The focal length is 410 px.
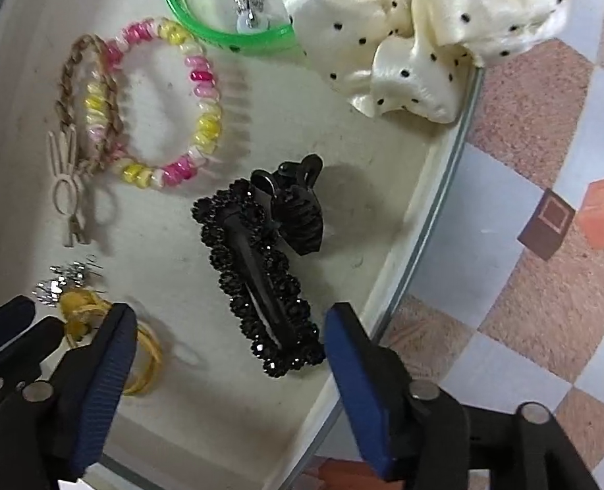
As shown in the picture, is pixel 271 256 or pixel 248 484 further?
pixel 248 484

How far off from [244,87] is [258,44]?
0.066 ft

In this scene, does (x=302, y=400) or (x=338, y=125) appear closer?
(x=338, y=125)

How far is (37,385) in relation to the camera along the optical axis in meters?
0.072

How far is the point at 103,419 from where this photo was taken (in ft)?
0.266

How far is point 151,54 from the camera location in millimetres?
152

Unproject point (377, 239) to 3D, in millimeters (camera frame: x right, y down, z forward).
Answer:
(29, -2, 157)

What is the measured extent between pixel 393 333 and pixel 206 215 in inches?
3.60

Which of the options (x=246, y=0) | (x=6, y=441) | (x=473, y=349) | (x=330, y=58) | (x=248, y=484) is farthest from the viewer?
(x=248, y=484)

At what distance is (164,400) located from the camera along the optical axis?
0.183 m

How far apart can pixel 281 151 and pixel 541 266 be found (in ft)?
0.393

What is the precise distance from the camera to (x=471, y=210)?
0.152 meters

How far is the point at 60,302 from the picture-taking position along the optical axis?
173 mm

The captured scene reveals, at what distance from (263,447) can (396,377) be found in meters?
0.121

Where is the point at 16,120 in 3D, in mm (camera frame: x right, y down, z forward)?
(-149, -65, 168)

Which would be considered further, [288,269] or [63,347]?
[63,347]

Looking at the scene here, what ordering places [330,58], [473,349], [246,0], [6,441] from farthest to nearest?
[473,349] > [246,0] > [330,58] > [6,441]

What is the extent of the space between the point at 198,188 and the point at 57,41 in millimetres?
112

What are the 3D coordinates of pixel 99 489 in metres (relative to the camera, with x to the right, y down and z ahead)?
(-0.121, 0.163, 0.203)

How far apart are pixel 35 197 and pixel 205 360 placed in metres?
0.119

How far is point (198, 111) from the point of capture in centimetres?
15.4

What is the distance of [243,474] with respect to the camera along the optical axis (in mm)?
187

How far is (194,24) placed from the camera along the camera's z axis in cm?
13.5
